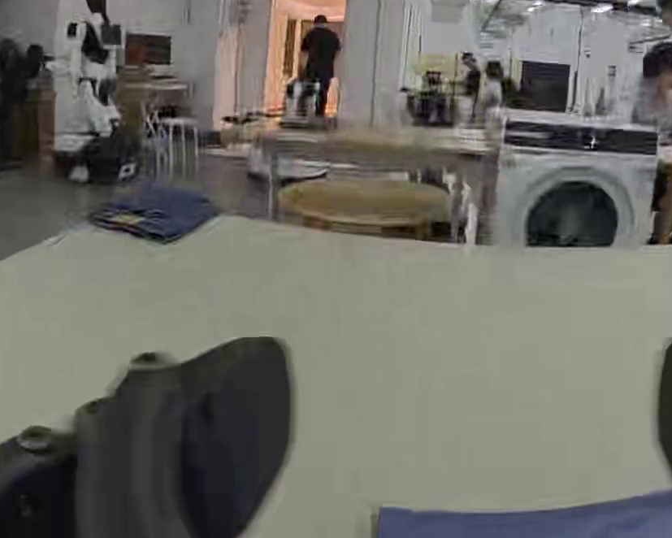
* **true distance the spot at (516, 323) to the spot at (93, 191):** 346 cm
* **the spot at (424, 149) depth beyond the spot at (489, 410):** 100 cm
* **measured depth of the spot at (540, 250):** 105 cm
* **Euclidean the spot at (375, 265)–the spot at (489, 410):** 48 cm
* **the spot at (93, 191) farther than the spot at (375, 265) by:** 238 cm
